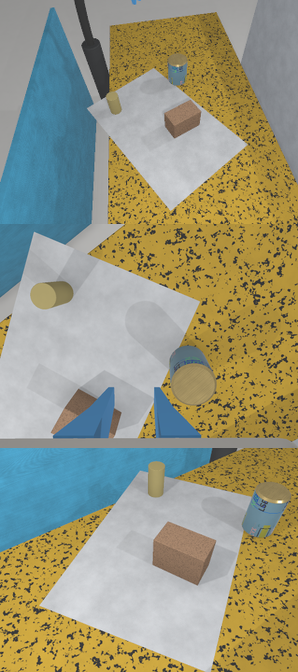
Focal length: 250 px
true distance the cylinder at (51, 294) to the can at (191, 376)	26 cm.
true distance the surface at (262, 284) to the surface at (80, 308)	35 cm.
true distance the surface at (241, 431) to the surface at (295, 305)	28 cm.
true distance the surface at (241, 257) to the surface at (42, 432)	55 cm.
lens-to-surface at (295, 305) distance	47 cm.
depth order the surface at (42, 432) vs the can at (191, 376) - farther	The surface at (42, 432).
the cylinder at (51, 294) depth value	41 cm.
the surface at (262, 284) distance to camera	47 cm.
